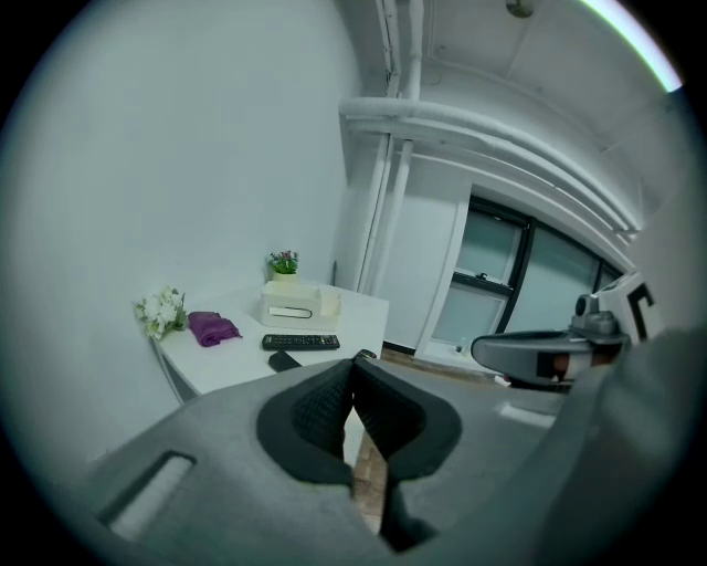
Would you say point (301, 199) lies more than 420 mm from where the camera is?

yes

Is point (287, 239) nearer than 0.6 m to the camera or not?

no

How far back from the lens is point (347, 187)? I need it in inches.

It's roughly 57.5 in from the lens.

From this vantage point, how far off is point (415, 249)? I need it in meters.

1.441 m from the camera.

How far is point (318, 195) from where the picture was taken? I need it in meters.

About 1.038 m.

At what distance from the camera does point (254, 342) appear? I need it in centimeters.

Maybe 37.4 cm.

